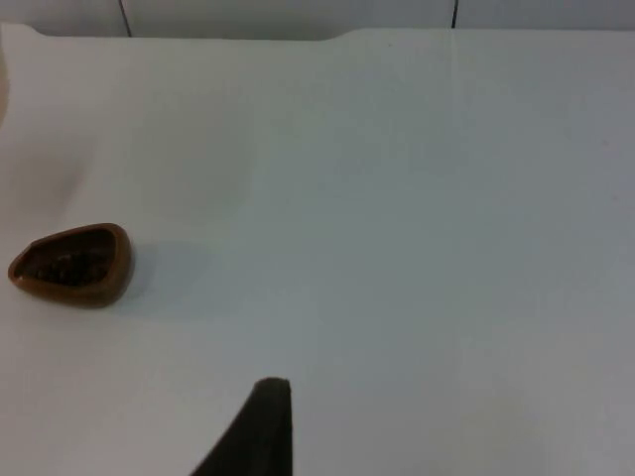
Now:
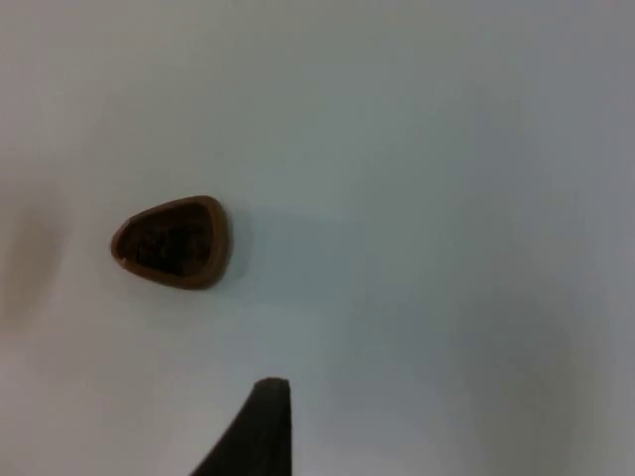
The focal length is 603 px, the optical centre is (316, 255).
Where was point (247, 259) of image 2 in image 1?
[147, 282]
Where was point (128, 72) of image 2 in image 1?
[49, 143]
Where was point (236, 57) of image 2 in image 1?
[151, 132]
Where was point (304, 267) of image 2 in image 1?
[202, 286]
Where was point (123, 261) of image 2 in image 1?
[19, 280]
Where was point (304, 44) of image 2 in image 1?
[212, 124]
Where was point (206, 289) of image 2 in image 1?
[103, 307]
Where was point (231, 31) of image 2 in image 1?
[149, 115]
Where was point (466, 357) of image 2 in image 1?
[354, 352]
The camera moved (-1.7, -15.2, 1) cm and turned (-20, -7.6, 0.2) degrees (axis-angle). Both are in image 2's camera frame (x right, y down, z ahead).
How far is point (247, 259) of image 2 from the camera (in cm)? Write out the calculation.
In image 1: (147, 282)
Lens distortion: small
Corrected for the turn = (147, 282) rotated by (20, 7.6, -0.2) degrees = (225, 68)
Shift in y = 68 - 259 = -191 px
Pixels from centre = 68 - 255 = -187 px
Depth = (focal length * move down - pixels from centre * move ahead) / shift = (603 * (-15.2) - (-187) * 1) / (-191) = (-9165.6 - (-187)) / (-191) = -8978.6 / (-191) = 47.0 cm
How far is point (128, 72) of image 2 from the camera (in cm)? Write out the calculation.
In image 1: (49, 143)
Lens distortion: small
Corrected for the turn = (49, 143) rotated by (20, 7.6, -0.2) degrees = (111, -87)
Shift in y = -87 - 72 = -159 px
Pixels from centre = -87 - 255 = -342 px
Depth = (focal length * move down - pixels from centre * move ahead) / shift = (603 * (-15.2) - (-342) * 1) / (-159) = (-9165.6 - (-342)) / (-159) = -8823.6 / (-159) = 55.5 cm
